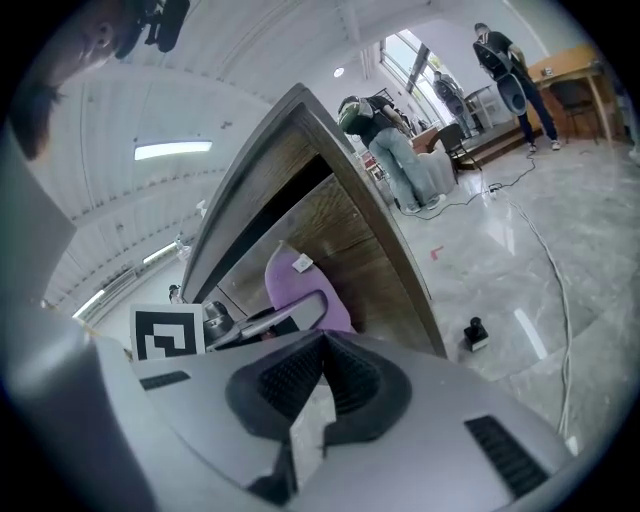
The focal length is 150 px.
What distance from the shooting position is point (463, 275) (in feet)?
2.028

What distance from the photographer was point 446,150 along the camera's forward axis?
133.3 centimetres

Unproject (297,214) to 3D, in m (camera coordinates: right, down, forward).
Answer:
(-0.031, -0.051, 0.177)

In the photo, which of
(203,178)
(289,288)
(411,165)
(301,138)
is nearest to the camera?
(301,138)

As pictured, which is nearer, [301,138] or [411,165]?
[301,138]

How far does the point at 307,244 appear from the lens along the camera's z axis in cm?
19.5

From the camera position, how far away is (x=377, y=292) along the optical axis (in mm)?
200

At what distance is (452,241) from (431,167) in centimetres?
106.2

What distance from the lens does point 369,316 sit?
229mm

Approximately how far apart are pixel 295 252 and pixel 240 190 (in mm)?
114

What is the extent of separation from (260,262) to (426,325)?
29.0 cm

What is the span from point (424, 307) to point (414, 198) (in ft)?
5.846

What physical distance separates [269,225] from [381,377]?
0.652 feet

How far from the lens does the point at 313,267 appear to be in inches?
7.39

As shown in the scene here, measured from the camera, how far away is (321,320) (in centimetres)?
17.9

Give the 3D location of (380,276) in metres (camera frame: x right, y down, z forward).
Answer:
(0.074, 0.026, 0.186)

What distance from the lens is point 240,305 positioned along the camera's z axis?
0.344 metres

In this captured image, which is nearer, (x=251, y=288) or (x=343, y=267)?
(x=343, y=267)

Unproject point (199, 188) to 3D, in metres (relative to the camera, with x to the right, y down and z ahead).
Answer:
(-2.962, -1.632, 2.856)

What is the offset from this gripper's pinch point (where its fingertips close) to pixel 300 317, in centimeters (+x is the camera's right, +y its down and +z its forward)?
(-1.7, 1.1, 4.5)

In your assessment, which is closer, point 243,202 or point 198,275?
point 243,202

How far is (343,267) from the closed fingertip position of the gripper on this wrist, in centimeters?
10.3

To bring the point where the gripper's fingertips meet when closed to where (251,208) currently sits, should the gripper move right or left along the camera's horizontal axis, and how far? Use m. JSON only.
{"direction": "left", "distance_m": 0.090}

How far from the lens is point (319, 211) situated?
16.7 centimetres

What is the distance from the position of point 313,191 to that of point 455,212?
1535 millimetres

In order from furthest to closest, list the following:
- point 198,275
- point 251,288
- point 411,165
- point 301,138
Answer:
point 411,165 > point 198,275 > point 251,288 > point 301,138

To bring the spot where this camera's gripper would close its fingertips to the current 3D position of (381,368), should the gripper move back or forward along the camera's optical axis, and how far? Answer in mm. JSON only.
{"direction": "back", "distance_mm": 47}
